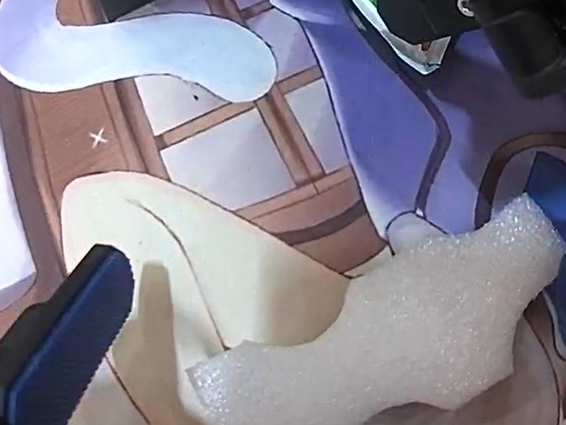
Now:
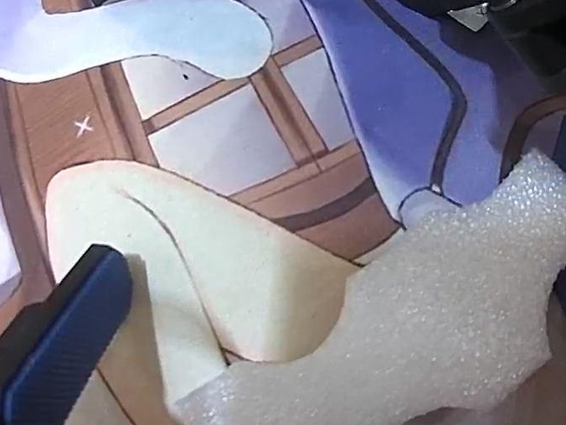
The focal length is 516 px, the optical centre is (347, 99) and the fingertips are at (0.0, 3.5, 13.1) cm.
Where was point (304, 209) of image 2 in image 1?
[301, 226]
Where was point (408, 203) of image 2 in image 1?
[395, 225]
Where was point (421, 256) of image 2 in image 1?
[416, 270]
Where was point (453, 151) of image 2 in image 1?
[436, 180]
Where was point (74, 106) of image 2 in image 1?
[88, 118]
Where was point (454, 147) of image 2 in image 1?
[437, 177]
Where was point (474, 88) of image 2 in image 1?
[456, 125]
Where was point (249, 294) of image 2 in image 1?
[251, 297]
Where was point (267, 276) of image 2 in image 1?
[267, 282]
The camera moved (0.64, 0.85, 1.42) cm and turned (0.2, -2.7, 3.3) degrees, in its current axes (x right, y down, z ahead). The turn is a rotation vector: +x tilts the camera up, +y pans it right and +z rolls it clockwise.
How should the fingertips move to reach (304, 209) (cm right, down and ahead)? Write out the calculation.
Match in image 1: (301, 226)
Lens distortion: small
With the camera's turn undone = (301, 226) rotated by (-0.2, 2.7, -3.3) degrees = (333, 229)
Disparity in x = 333 - 304 = 29 px
Pixels from centre = 333 - 347 = -14 px
Depth = (focal length * move right - pixels from centre * move ahead) / disparity = (516 * 0.64 - (-14) * 1.42) / 29 = (330.24 - (-19.88)) / 29 = 350.12 / 29 = 12.1 cm
Right of the camera = (x - centre x) * depth / focal length = (304 - 347) * 12.1 / 516 = -1.0 cm
Down from the camera = (y - centre y) * depth / focal length = (209 - 99) * 12.1 / 516 = 2.6 cm
Offset = (right, down, depth) - fingertips = (-1.0, 2.6, 12.1) - (0.0, 3.5, 13.1) = (-1.0, -0.9, -1.0) cm
Between the fingers? maybe
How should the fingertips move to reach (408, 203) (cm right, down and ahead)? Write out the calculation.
Match in image 1: (395, 225)
Lens distortion: small
With the camera's turn undone = (395, 225) rotated by (-0.2, 2.7, -3.3) degrees = (427, 224)
Disparity in y = 224 - 203 = 21 px
Pixels from centre = 224 - 99 = 125 px
Depth = (focal length * move down - pixels from centre * move ahead) / disparity = (516 * 0.85 - 125 * 1.42) / 21 = (438.6 - 177.5) / 21 = 261.1 / 21 = 12.4 cm
Right of the camera = (x - centre x) * depth / focal length = (408 - 347) * 12.4 / 516 = 1.5 cm
Down from the camera = (y - centre y) * depth / focal length = (203 - 99) * 12.4 / 516 = 2.5 cm
Offset = (right, down, depth) - fingertips = (1.5, 2.5, 12.4) - (0.0, 3.5, 13.1) = (1.5, -1.0, -0.7) cm
Between the fingers? maybe
